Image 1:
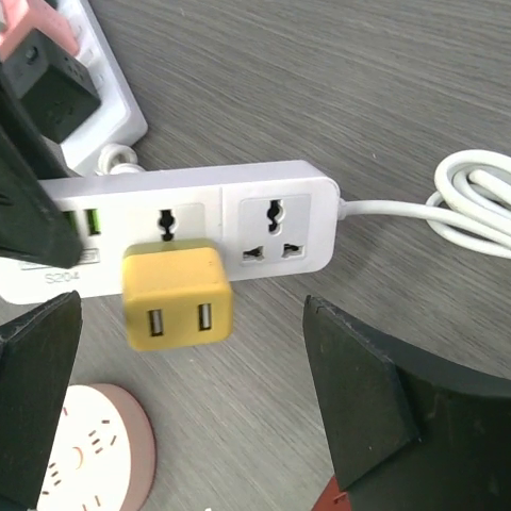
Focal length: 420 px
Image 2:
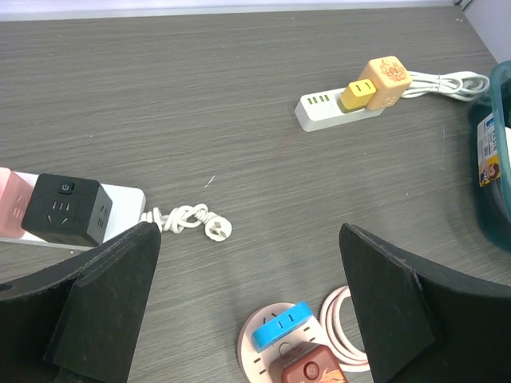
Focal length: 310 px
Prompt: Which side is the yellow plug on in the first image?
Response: left

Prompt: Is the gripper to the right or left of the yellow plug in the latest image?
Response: left

